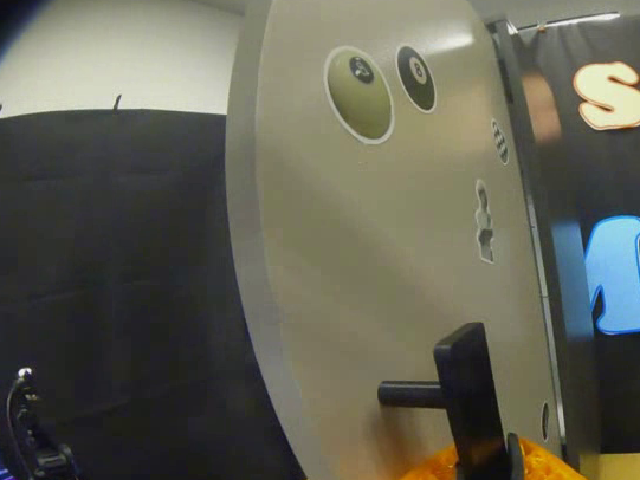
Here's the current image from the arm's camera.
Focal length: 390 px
The spot at column 638, row 97 vs the spot at column 364, row 447, which is nearer the lens? Answer: The spot at column 364, row 447.
I'd like to know how much farther the spot at column 180, row 376 is than the spot at column 616, row 378 from where the camera is. Answer: 41.9 centimetres.
The spot at column 364, row 447 to the spot at column 209, row 138, how far? Answer: 128.9 centimetres.
I want to know how far the spot at column 209, row 138 is from the camera. Answer: 123.5 centimetres.
What's the spatial distance between the spot at column 180, row 376 and the spot at column 616, row 378? Answer: 117.3 centimetres.
24 centimetres: is the spot at column 327, row 229 farther than that from the camera? Write 1 for yes and 0 for no. Answer: 0
Compute the depth of the spot at column 280, row 373 in camera coordinates. Answer: 10.0 centimetres.
